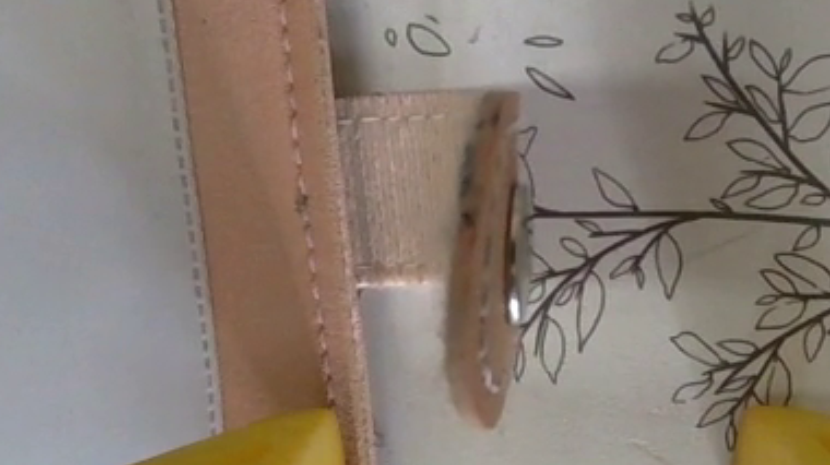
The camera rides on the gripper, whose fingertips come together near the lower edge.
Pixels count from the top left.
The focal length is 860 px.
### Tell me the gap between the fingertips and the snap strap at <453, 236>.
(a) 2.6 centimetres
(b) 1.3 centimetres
(a)

